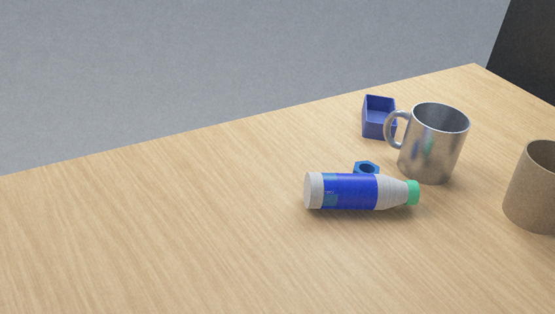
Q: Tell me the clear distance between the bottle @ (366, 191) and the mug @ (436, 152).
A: 4.0cm
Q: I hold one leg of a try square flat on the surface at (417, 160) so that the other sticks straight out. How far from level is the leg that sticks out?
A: 1°
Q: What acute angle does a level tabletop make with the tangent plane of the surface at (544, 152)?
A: 89°
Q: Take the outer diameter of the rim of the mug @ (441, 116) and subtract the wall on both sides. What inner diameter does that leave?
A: 7.2cm
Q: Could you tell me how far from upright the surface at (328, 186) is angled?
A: 52°
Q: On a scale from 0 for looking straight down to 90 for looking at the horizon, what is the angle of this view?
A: 55°
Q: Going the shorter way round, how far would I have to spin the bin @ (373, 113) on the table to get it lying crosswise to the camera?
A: 83°
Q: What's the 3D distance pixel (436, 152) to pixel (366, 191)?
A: 11.9cm
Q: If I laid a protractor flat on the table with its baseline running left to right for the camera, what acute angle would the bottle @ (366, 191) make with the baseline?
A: 6°
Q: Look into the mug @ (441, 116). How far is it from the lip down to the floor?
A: 8.0cm
